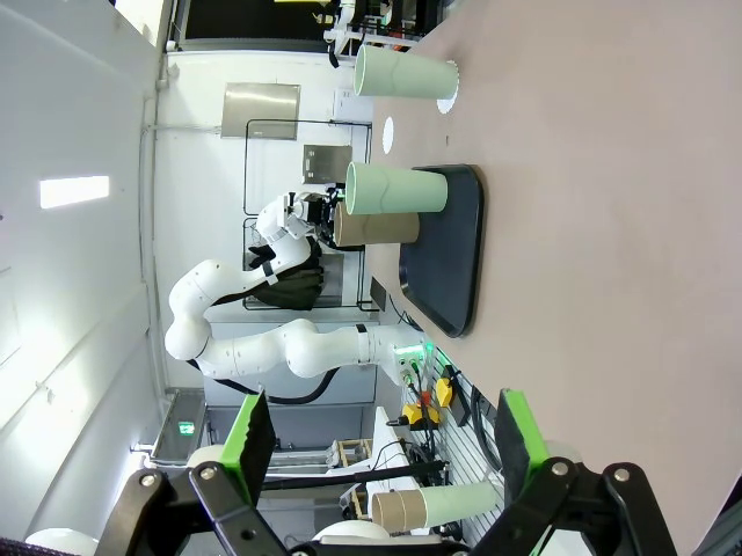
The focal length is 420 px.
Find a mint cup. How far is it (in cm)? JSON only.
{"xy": [377, 190], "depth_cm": 63.3}
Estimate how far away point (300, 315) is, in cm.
450.0
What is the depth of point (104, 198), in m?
2.80
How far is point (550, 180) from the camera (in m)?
0.41
